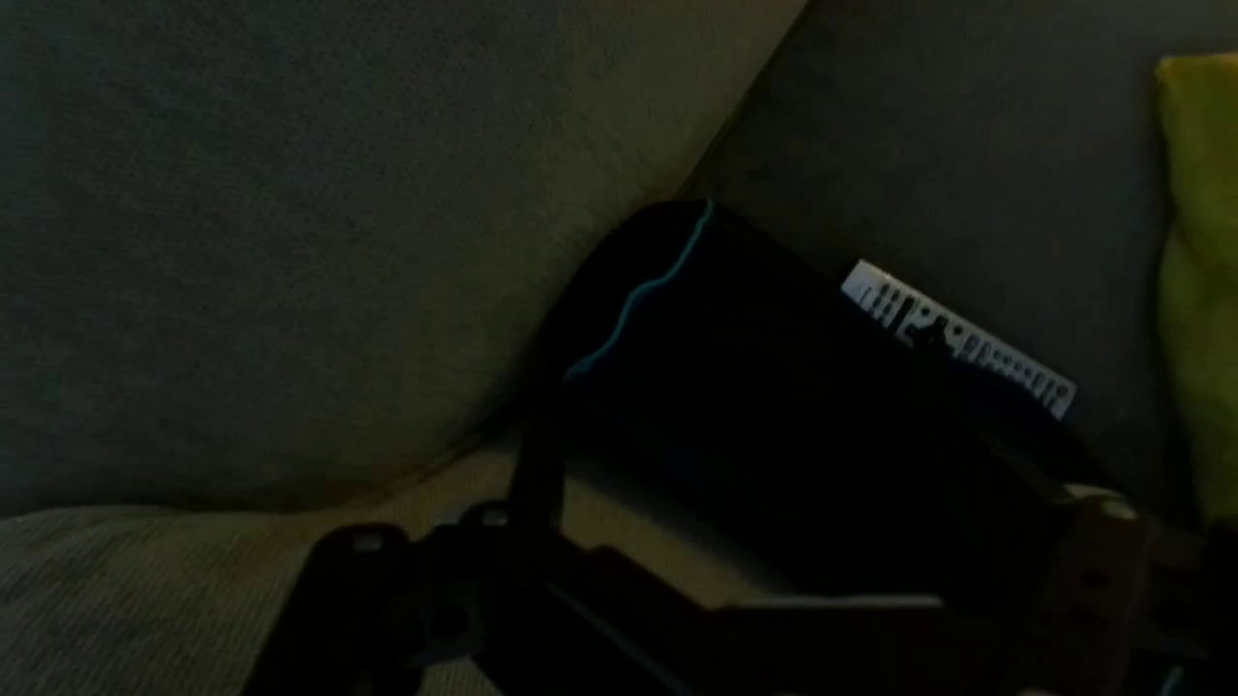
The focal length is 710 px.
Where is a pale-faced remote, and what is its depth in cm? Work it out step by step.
Location: (960, 338)
Edge pixels: (845, 278), (1070, 409)
Apparent size = √((1070 - 845)² + (409 - 278)²) = 260 px
Physical size ≈ 18.3 cm
Distance = focal length × physical size / apparent size = 710 × 18.3 / 260 = 50.0 cm
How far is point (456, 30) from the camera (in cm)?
26.2
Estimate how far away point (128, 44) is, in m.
0.240
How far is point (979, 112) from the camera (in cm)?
49.0
